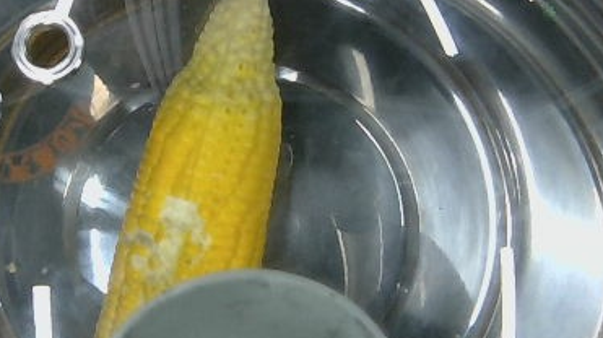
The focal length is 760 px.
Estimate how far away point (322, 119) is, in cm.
27.8
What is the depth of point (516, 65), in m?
0.200
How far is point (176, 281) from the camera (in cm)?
23.3
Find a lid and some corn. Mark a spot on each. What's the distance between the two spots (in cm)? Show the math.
Lid: at (490, 174), depth ≈ 25.3 cm
Corn: at (200, 202), depth ≈ 23.0 cm
Offset in the image plane ≈ 9.7 cm
Depth offset = 25.3 - 23.0 = 2.3 cm
Straight-line distance = √(offset in the image plane² + depth offset²) = √(9.7² + 2.3²) = 10.0 cm
